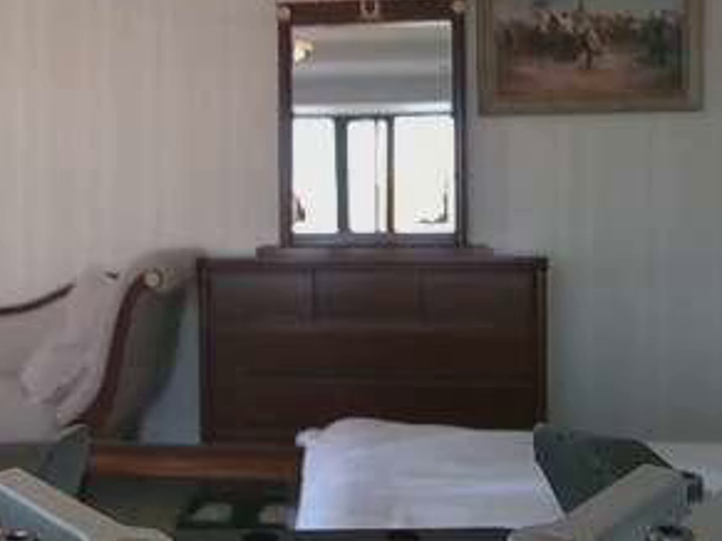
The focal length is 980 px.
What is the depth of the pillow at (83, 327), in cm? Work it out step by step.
Real span ≈ 51.4 cm
Endpoints: (37, 403), (114, 278)
Span in pixels = sqrt((114 - 37)^2 + (403 - 278)^2) = 147 px
Depth = focal length * real span / span in pixels = 980 * 51.4 / 147 = 342.7 cm
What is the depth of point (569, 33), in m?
3.570
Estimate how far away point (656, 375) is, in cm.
354.0
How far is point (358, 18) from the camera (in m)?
3.639
